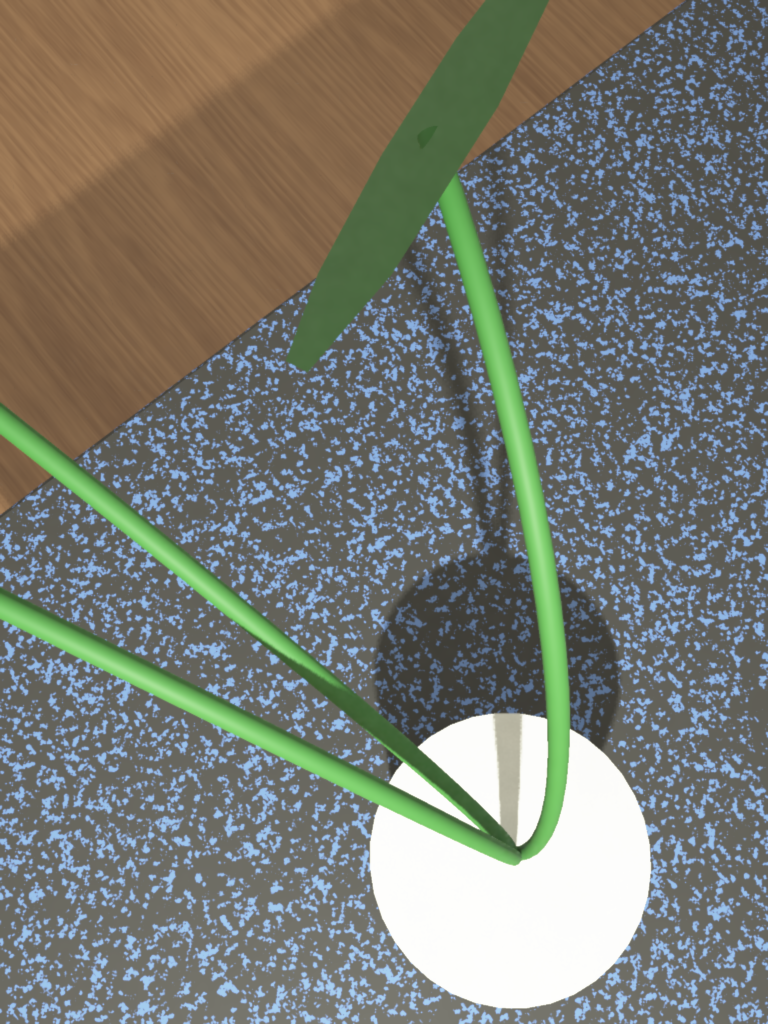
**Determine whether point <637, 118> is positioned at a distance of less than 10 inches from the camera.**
no

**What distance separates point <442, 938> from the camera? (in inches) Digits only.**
11.9

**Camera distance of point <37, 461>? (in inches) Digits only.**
6.5

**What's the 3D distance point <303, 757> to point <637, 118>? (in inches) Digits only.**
14.8

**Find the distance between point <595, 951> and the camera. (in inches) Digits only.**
11.9

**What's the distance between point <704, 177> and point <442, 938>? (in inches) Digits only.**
12.8

